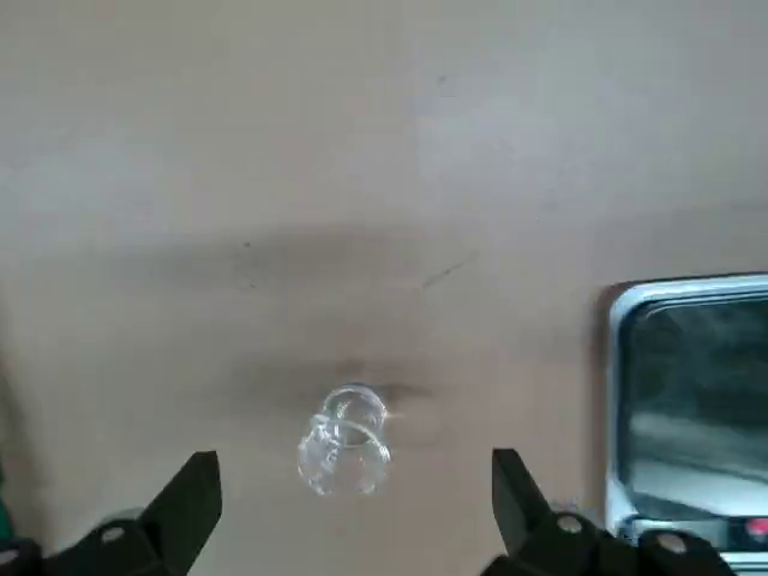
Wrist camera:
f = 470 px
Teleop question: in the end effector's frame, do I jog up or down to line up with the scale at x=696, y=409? down
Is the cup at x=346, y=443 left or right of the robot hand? left
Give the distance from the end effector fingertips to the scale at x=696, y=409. 22.5 centimetres
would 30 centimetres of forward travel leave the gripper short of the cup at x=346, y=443 no
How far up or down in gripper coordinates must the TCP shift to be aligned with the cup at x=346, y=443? down by 6.9 centimetres
